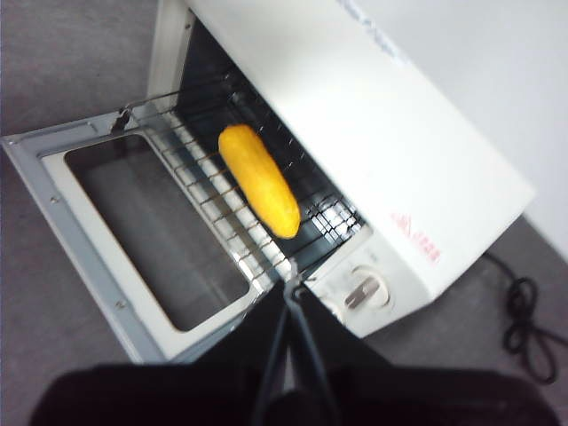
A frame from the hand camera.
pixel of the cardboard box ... cardboard box not found
corn position in the image ... x=259, y=179
